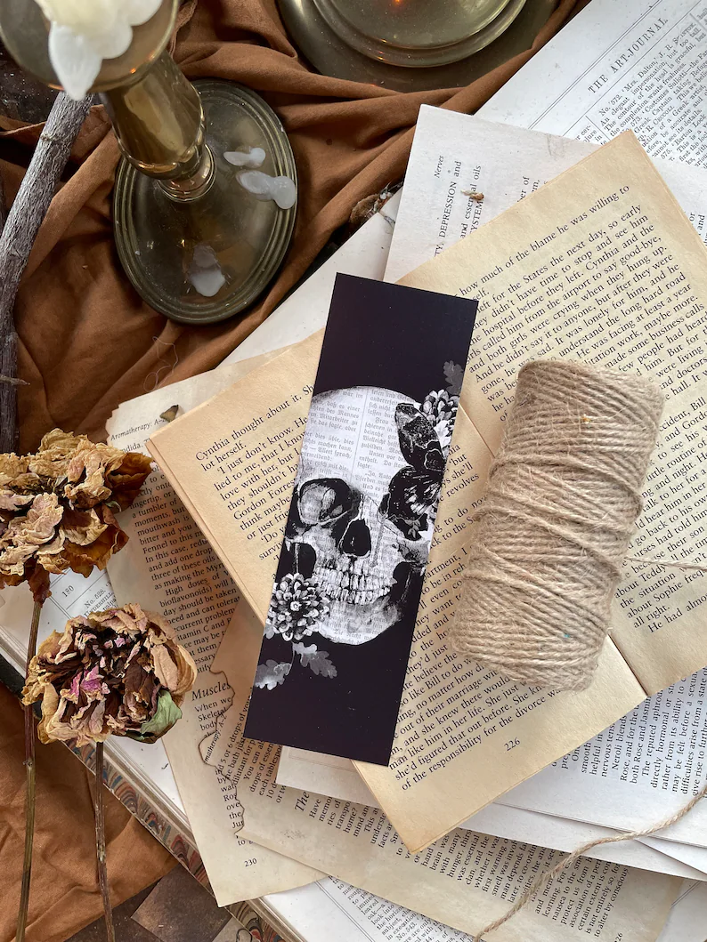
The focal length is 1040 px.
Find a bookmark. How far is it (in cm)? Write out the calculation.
Position in the image: (361, 519)
Edge pixels: (316, 749), (406, 289)
Size in pixels = √((406 - 316)² + (749 - 289)²) = 469 px
Physical size ≈ 17.1 cm
Distance = focal length · physical size / size in pixels = 1040 · 17.1 / 469 = 37.9 cm
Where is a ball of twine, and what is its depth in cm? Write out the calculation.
Position in the image: (557, 524)
Edge pixels: (515, 680), (597, 371)
Size in pixels = √((597 - 515)² + (680 - 371)²) = 320 px
Physical size ≈ 10.8 cm
Distance = focal length · physical size / size in pixels = 1040 · 10.8 / 320 = 35.1 cm
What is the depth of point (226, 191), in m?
0.404
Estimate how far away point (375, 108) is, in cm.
42.5
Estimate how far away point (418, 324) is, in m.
0.383
